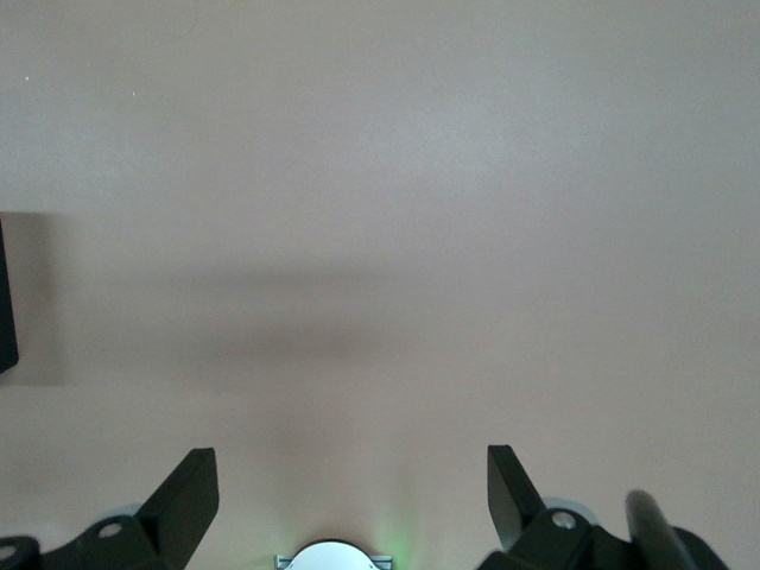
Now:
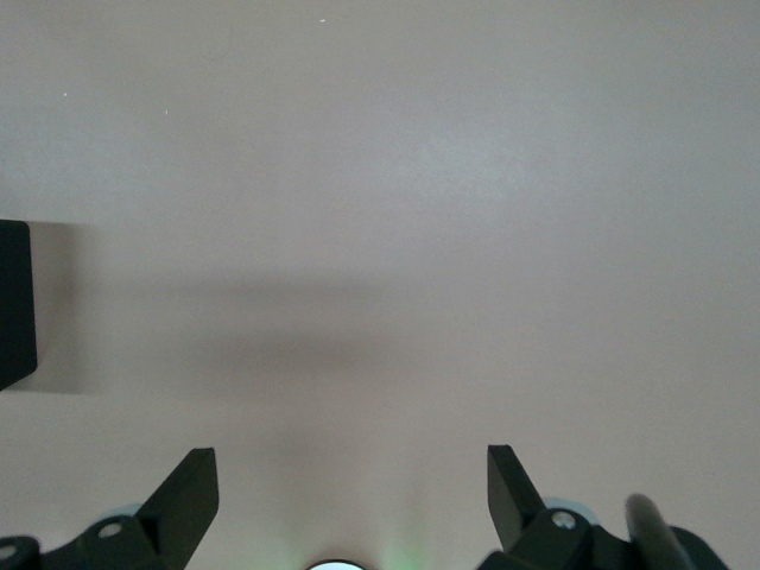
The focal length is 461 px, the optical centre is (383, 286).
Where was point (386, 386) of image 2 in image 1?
[372, 366]
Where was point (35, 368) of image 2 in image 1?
[16, 361]
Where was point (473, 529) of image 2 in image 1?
[464, 505]
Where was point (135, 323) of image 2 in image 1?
[116, 312]
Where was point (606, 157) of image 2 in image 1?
[587, 125]
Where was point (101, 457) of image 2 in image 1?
[89, 448]
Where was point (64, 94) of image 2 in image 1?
[26, 78]
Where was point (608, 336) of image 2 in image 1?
[594, 308]
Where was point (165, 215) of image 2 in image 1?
[139, 201]
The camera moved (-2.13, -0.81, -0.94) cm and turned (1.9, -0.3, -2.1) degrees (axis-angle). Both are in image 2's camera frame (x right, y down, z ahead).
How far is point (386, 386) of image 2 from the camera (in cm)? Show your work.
Same point in image 1: (372, 366)
Lens distortion: small
Without the rotation = (372, 366) rotated by (-1.9, 0.3, 2.1) degrees = (371, 381)
Shift in x = 371 - 386 = -15 px
Pixels from centre = 371 - 383 = -12 px
Depth = (focal length × move right - pixels from centre × move ahead) / shift = (461 × (-2.13) - (-12) × (-0.94)) / (-15) = (-981.93 - 11.28) / (-15) = -993.21 / (-15) = 66.2 cm
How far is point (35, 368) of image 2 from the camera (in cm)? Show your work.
Same point in image 1: (16, 361)
Lens distortion: small
Without the rotation = (16, 361) rotated by (-1.9, 0.3, 2.1) degrees = (15, 363)
Shift in x = 15 - 35 = -20 px
Pixels from centre = 15 - 383 = -368 px
Depth = (focal length × move right - pixels from centre × move ahead) / shift = (461 × (-2.13) - (-368) × (-0.94)) / (-20) = (-981.93 - 345.92) / (-20) = -1327.85 / (-20) = 66.4 cm
